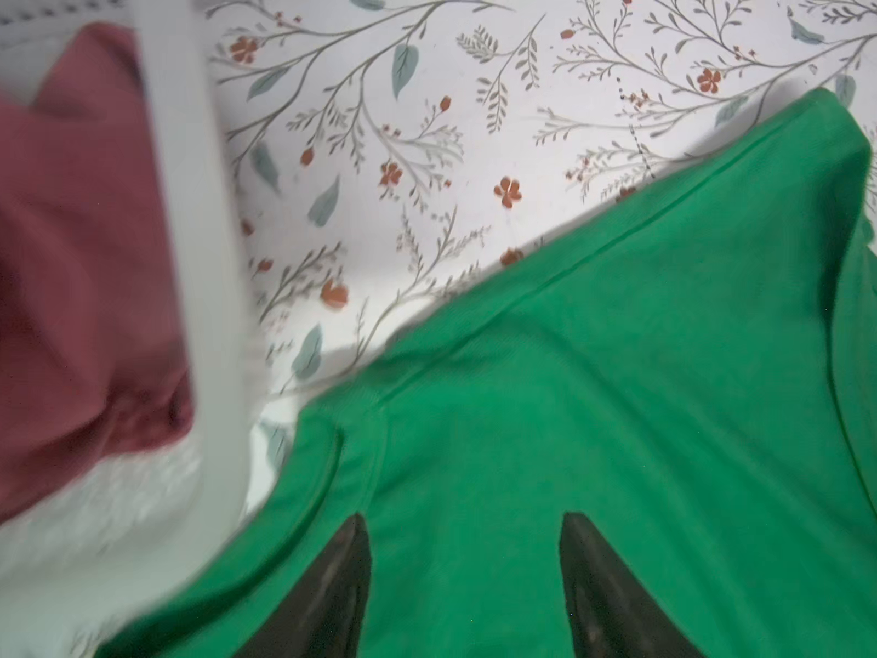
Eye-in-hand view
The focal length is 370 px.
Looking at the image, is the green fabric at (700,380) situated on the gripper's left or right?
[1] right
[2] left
1
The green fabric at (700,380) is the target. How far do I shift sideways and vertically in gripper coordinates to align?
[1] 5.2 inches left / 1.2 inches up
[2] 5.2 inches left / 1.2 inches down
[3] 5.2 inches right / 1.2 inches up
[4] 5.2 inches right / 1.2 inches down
4
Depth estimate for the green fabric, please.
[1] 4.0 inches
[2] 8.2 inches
2
